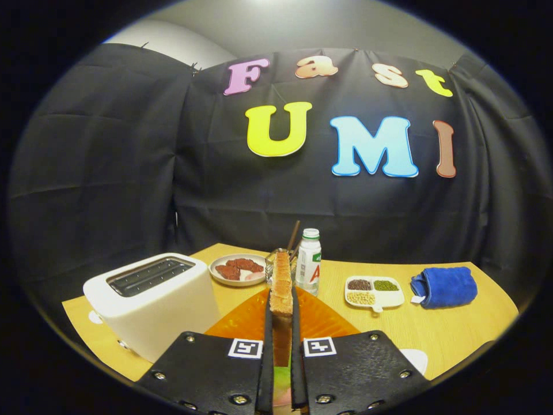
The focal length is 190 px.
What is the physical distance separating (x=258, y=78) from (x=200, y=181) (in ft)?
2.57

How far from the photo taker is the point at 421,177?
1.965 feet

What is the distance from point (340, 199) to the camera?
0.72 metres

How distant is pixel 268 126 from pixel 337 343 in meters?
0.94

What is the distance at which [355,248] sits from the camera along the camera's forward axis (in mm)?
705

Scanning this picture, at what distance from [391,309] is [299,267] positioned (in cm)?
26.7

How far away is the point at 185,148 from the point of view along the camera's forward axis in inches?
39.79

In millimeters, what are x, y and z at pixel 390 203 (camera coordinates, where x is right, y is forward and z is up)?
(448, 651, 24)

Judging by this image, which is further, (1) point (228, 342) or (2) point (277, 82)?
(2) point (277, 82)

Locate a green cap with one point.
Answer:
(310, 235)

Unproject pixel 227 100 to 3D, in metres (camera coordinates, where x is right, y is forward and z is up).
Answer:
(-0.292, 0.919, 0.723)

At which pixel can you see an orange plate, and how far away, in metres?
[321,319], 0.088 metres

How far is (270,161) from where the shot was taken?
82.9cm

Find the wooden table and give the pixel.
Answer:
[462, 328]

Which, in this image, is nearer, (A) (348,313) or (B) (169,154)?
(A) (348,313)

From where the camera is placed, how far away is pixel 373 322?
0.957 ft

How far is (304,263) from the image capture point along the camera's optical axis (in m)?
0.41

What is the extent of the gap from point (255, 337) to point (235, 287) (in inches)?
17.69

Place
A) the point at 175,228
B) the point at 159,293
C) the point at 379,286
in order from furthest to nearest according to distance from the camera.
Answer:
1. the point at 175,228
2. the point at 379,286
3. the point at 159,293

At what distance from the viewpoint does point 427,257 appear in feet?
1.95
